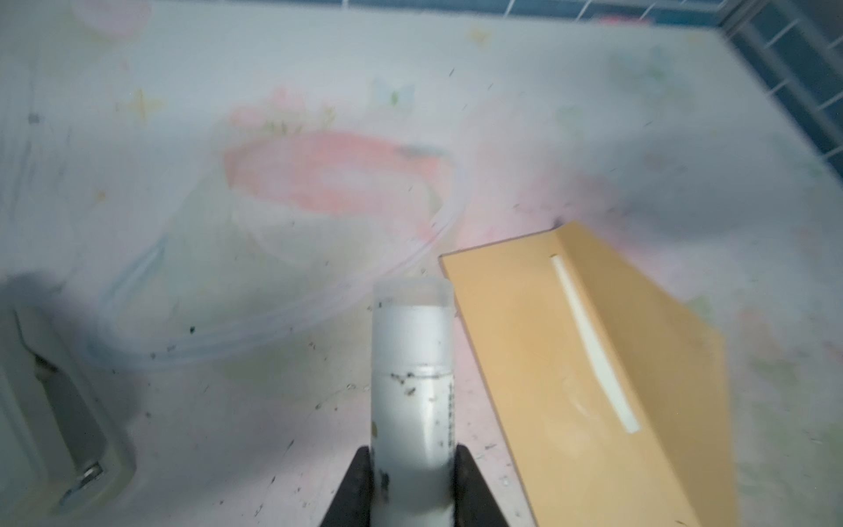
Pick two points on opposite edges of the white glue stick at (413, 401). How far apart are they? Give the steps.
Actual size ≈ 2.3 cm
Opposite edges: (371, 401), (454, 401)
Size in pixels = 454 - 371 = 83 px
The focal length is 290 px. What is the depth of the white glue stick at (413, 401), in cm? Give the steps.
Distance from the camera = focal length * actual size / size in pixels = 290 * 2.3 / 83 = 8.0 cm
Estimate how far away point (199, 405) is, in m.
0.163
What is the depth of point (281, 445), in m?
0.165
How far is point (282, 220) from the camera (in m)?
0.211
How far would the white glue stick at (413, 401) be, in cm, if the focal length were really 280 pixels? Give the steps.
Distance from the camera = focal length * actual size / size in pixels = 280 * 2.3 / 83 = 7.8 cm
